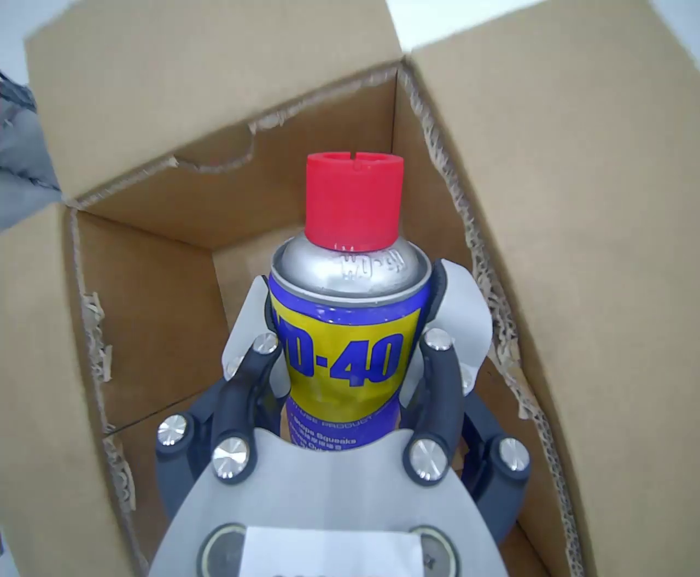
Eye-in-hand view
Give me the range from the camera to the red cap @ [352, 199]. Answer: 7.8 centimetres.
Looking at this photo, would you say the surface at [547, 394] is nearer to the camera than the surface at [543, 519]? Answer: Yep.
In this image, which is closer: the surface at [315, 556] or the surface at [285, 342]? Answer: The surface at [315, 556].
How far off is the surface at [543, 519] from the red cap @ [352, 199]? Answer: 19.2 centimetres.
